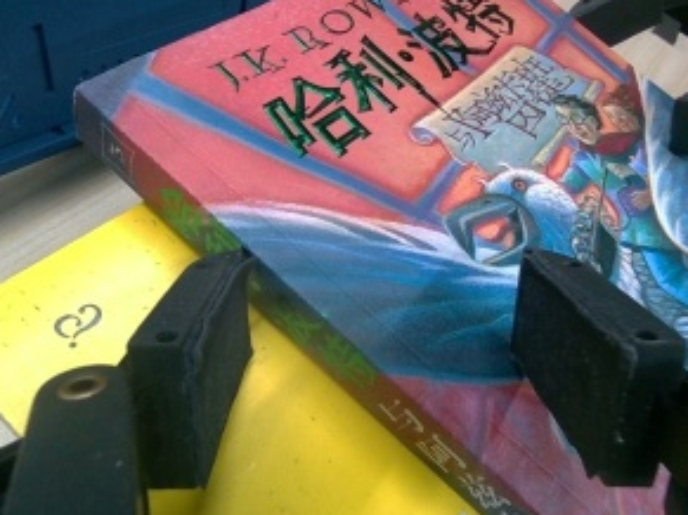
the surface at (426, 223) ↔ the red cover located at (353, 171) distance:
19 mm
